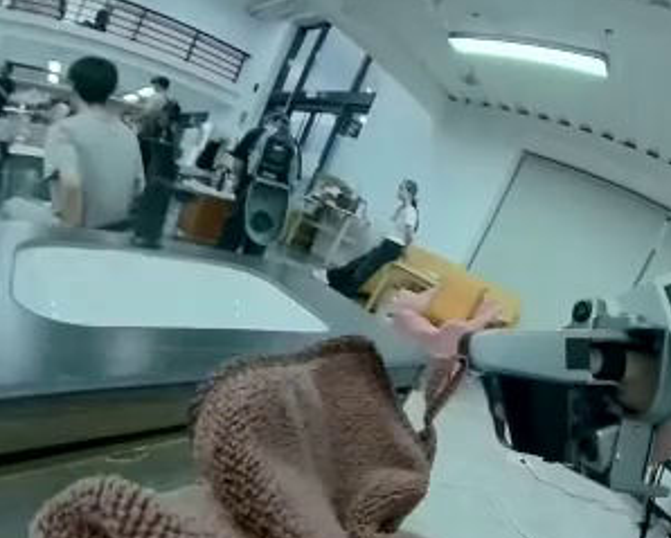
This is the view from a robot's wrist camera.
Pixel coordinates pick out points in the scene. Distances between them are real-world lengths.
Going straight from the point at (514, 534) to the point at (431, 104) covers 14.3 ft.
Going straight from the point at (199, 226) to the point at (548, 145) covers 11.4 ft.
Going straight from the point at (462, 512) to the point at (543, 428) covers 4.7 ft.
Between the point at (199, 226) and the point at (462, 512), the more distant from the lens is the point at (199, 226).
